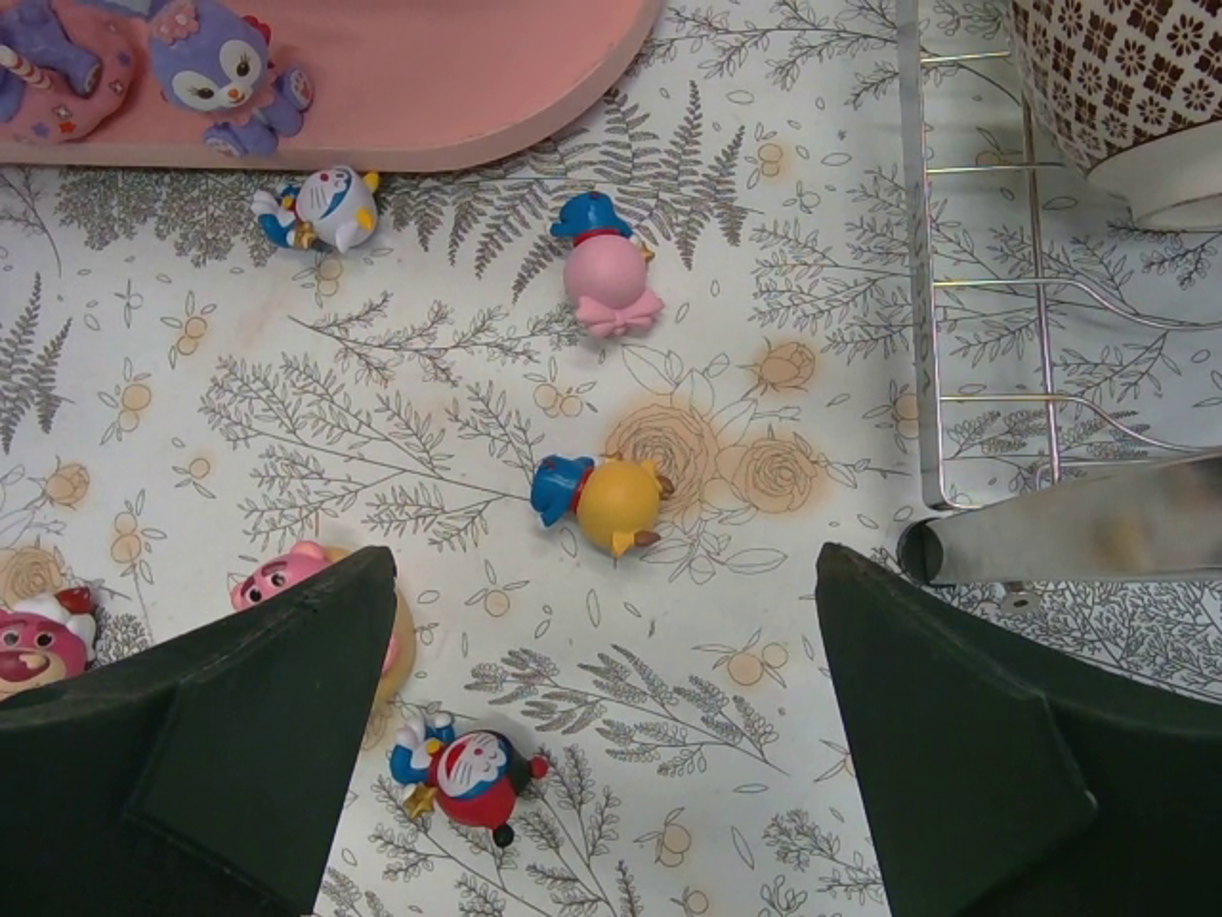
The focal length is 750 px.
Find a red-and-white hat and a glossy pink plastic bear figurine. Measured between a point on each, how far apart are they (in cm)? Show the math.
Red-and-white hat: at (69, 606), depth ≈ 27.5 cm
Glossy pink plastic bear figurine: at (608, 291), depth ≈ 25.8 cm
Difference across the image ≈ 22.9 cm
Depth difference = 27.5 - 25.8 = 1.7 cm
Distance = sqrt(difference across the image^2 + depth difference^2) = sqrt(22.9^2 + 1.7^2) = 23.0 cm
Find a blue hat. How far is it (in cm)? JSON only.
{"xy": [587, 211], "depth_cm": 26.6}
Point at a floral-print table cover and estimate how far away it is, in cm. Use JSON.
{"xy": [218, 400], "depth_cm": 29.6}
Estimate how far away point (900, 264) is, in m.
0.269
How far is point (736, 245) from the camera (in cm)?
27.8
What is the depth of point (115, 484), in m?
0.295
